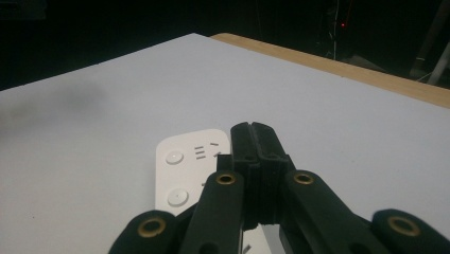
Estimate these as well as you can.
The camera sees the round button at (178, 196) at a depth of 169 millimetres.
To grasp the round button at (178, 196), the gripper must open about 14 millimetres.
